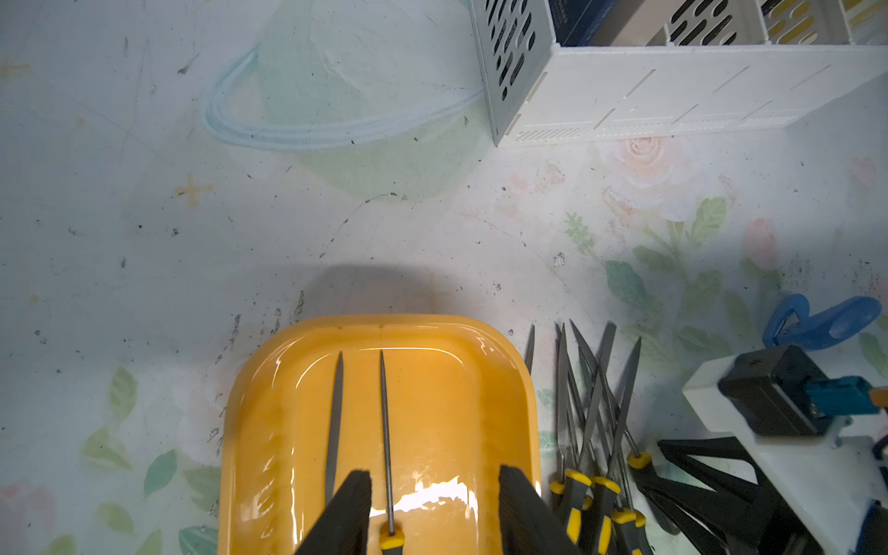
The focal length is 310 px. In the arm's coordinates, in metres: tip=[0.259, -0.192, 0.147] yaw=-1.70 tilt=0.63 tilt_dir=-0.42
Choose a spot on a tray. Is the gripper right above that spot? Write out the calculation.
Tray: pixel (460, 388)
Going straight down, the gripper lands at: (396, 395)
Offset right in the picture ≈ 0.049 m
Offset up in the picture ≈ 0.003 m
Picture right, in the arm's axes = (cos(yaw), sin(yaw)) = (cos(-1.70), sin(-1.70)) = (-0.129, -0.992)
Picture up, in the arm's axes = (-sin(yaw), cos(yaw)) = (0.992, -0.129)
Move = offset right · picture right + offset up · picture up = 0.049 · (-0.129, -0.992) + 0.003 · (0.992, -0.129) = (-0.003, -0.049) m
Target = tip + move = (0.259, -0.192) + (-0.003, -0.049) = (0.256, -0.241) m
Distance to move = √((-0.003)² + (-0.049)²) = 0.049 m
Lined up (within 0.02 m)? 0.049 ≥ 0.02, so no
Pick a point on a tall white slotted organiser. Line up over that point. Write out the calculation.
Tall white slotted organiser: pixel (719, 79)
Going straight down, the gripper lands at: (396, 395)
Offset right in the picture ≈ 0.232 m
Offset up in the picture ≈ 0.219 m
Picture right, in the arm's axes = (cos(yaw), sin(yaw)) = (cos(-1.70), sin(-1.70)) = (-0.129, -0.992)
Picture up, in the arm's axes = (-sin(yaw), cos(yaw)) = (0.992, -0.129)
Move = offset right · picture right + offset up · picture up = 0.232 · (-0.129, -0.992) + 0.219 · (0.992, -0.129) = (0.187, -0.258) m
Target = tip + move = (0.259, -0.192) + (0.187, -0.258) = (0.446, -0.450) m
Distance to move = √(0.187² + (-0.258)²) = 0.319 m
Lined up already (within 0.02 m)? 0.319 ≥ 0.02, so no
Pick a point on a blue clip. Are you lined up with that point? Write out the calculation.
Blue clip: pixel (797, 334)
Going straight down, the gripper lands at: (396, 395)
Offset right in the picture ≈ 0.351 m
Offset up in the picture ≈ 0.043 m
Picture right, in the arm's axes = (cos(yaw), sin(yaw)) = (cos(-1.70), sin(-1.70)) = (-0.129, -0.992)
Picture up, in the arm's axes = (-sin(yaw), cos(yaw)) = (0.992, -0.129)
Move = offset right · picture right + offset up · picture up = 0.351 · (-0.129, -0.992) + 0.043 · (0.992, -0.129) = (-0.003, -0.354) m
Target = tip + move = (0.259, -0.192) + (-0.003, -0.354) = (0.256, -0.546) m
Distance to move = √((-0.003)² + (-0.354)²) = 0.354 m
Lined up (within 0.02 m)? 0.354 ≥ 0.02, so no
